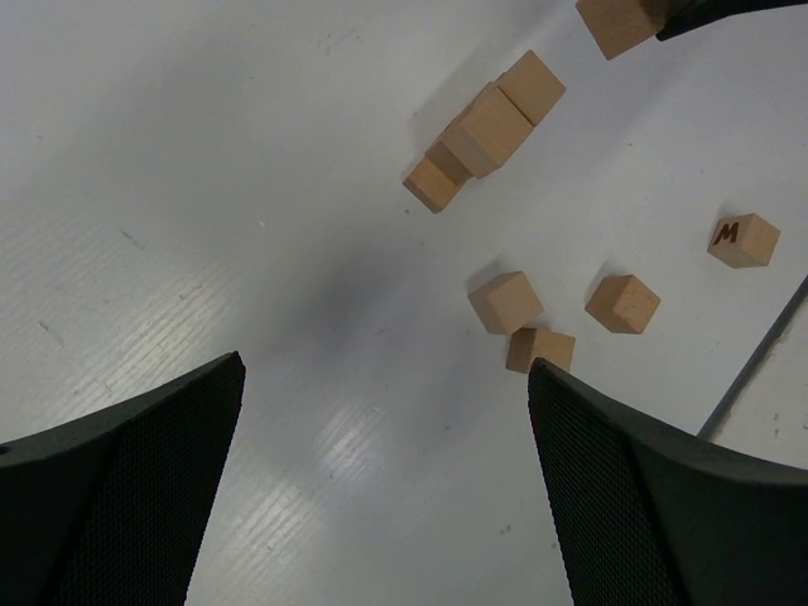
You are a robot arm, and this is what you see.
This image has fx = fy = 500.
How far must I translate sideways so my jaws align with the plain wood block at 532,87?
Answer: 73 mm to the right
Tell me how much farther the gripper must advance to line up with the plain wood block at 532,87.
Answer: 176 mm
